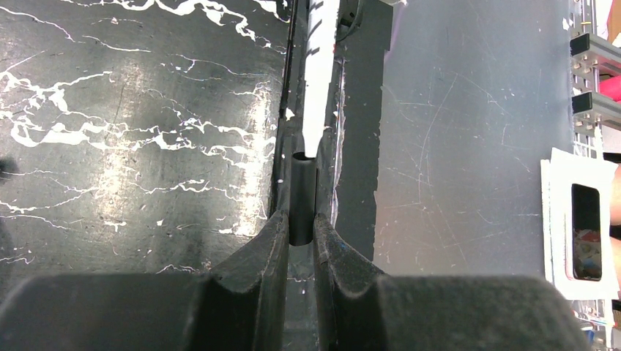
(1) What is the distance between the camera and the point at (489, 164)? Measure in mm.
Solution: That's 441 millimeters.
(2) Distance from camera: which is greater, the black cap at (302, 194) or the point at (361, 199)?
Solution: The point at (361, 199) is more distant.
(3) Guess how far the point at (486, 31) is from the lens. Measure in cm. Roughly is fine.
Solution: Approximately 47 centimeters.
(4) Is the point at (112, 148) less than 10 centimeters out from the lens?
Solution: No
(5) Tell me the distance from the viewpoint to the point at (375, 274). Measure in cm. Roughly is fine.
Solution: The point at (375, 274) sits about 8 centimeters away.
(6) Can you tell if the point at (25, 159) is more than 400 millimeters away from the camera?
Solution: No
